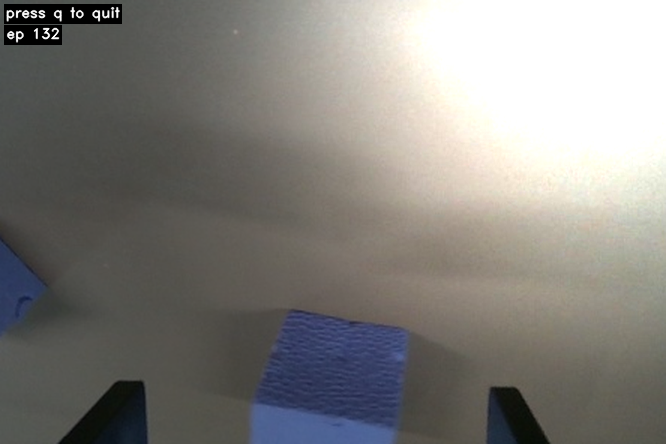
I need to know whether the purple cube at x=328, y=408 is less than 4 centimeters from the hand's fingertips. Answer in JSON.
{"result": false}

